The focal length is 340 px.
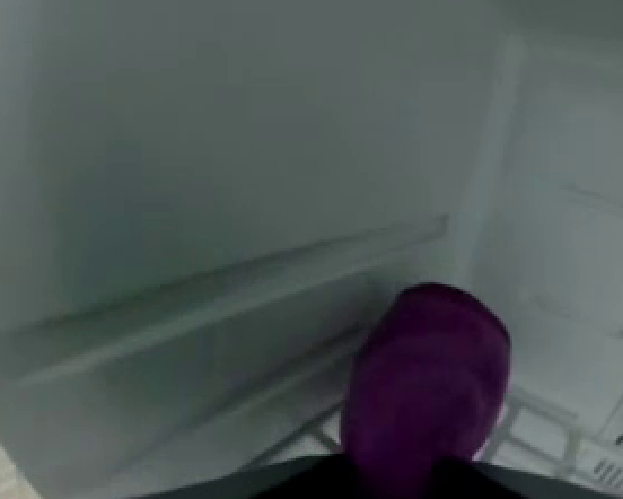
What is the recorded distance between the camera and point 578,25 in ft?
0.343

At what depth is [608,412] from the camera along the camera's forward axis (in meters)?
0.130

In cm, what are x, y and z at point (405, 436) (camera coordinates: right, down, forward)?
(2.6, 5.7, 9.1)

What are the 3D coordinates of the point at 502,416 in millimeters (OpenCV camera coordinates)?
(100, 91, 151)

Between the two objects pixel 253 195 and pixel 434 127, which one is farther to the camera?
pixel 434 127

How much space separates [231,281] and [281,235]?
0.78 inches

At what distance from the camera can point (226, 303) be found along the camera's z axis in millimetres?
100

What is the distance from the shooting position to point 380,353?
0.108 metres

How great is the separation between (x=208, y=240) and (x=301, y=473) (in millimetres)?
64

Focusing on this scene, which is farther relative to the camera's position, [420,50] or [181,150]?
[420,50]

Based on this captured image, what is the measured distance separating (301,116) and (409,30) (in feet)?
0.178

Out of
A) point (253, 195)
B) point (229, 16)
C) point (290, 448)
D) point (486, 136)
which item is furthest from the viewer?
point (486, 136)

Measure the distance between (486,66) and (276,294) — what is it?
141 mm

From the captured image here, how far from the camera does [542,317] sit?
0.502 ft

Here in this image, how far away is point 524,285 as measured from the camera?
15.8cm

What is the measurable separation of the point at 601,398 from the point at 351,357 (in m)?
0.144

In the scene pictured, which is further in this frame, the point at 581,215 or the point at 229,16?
the point at 581,215

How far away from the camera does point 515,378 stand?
170 millimetres

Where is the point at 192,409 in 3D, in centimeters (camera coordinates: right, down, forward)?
(-3.9, 4.9, 10.1)

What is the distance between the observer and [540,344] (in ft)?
0.512

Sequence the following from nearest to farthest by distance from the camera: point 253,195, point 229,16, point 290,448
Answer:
point 229,16 < point 253,195 < point 290,448

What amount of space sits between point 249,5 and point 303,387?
0.422 ft

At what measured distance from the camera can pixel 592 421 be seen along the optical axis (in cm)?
13.8
